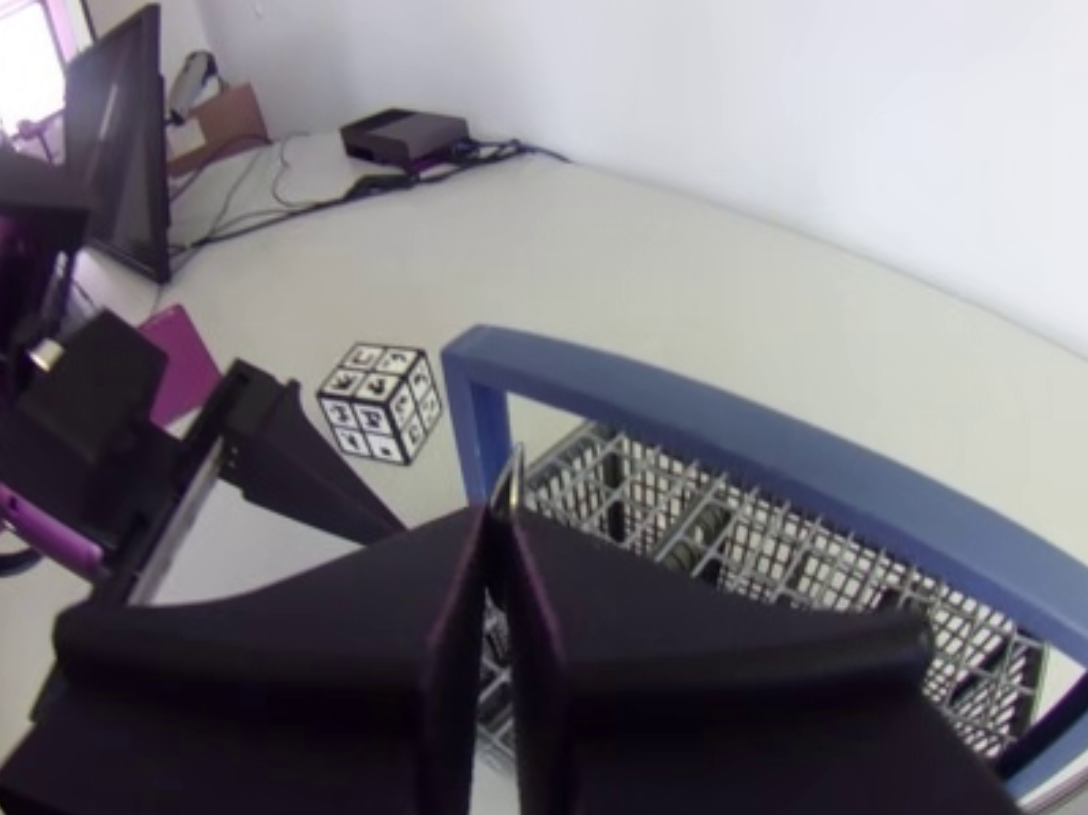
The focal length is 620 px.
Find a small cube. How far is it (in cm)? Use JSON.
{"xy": [380, 402], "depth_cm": 40.1}
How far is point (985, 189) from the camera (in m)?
0.414
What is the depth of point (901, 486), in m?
0.102
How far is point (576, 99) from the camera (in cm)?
78.0
